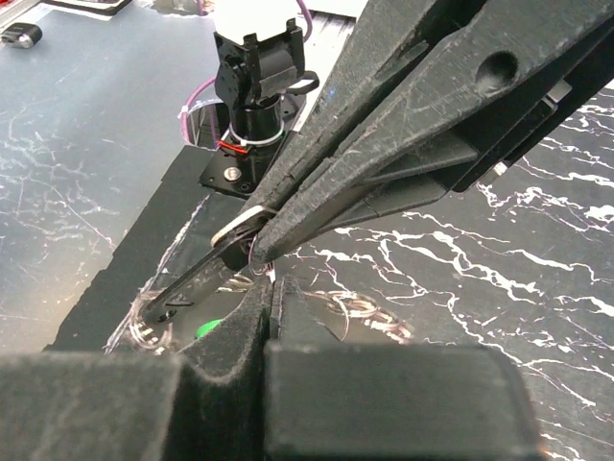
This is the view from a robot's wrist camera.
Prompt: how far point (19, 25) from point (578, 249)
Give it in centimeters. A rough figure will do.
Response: 83

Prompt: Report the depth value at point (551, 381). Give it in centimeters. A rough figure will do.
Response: 35

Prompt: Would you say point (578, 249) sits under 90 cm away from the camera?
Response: Yep

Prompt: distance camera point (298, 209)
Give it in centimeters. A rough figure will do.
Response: 11

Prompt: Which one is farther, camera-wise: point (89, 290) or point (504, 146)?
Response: point (89, 290)

